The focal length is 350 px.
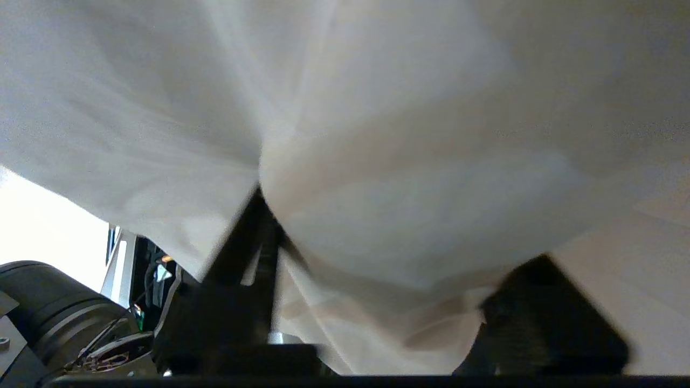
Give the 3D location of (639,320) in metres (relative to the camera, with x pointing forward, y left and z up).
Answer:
(0.147, -0.123, -0.053)

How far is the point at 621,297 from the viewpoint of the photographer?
0.475 ft

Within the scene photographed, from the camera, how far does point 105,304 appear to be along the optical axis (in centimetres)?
41.9

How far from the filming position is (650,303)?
0.141 metres

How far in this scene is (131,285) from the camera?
2.419 feet

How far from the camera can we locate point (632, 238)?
0.133 meters

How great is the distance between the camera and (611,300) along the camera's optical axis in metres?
0.147

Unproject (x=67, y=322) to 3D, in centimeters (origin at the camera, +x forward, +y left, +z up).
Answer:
(37.7, 30.8, -14.0)

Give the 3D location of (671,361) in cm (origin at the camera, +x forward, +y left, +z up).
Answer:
(14.9, -13.9, -7.2)

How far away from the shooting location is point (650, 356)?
15.3 cm

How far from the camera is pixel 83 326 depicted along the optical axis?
38.0 centimetres

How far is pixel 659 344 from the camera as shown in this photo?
0.148 m
